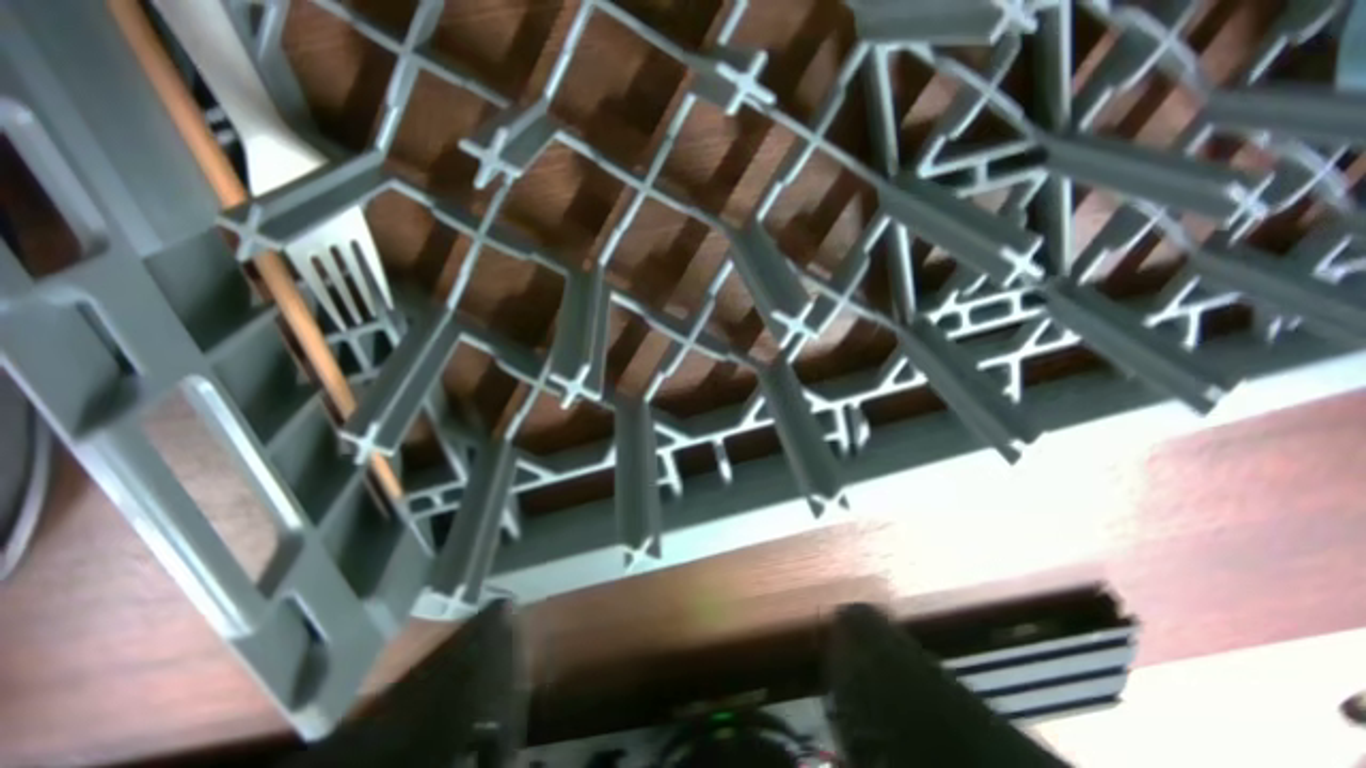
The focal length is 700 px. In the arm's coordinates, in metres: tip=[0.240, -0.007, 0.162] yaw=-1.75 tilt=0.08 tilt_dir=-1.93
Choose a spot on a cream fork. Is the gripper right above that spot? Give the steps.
Cream fork: at (334, 254)
Where the gripper would land: (641, 276)
Offset right in the image ≈ -0.095 m
Offset up in the image ≈ 0.016 m
Image right, in the arm's axes = (cos(yaw), sin(yaw)) = (cos(-1.75), sin(-1.75)) = (-0.178, -0.984)
Image up, in the arm's axes = (-sin(yaw), cos(yaw)) = (0.984, -0.178)
Move = offset right · image right + offset up · image up = -0.095 · (-0.178, -0.984) + 0.016 · (0.984, -0.178) = (0.033, 0.091) m
Goal = tip + move = (0.240, -0.007) + (0.033, 0.091) = (0.273, 0.084) m
Length of the move = √(0.033² + 0.091²) = 0.097 m
Lined up (within 0.02 m)? 0.097 ≥ 0.02, so no
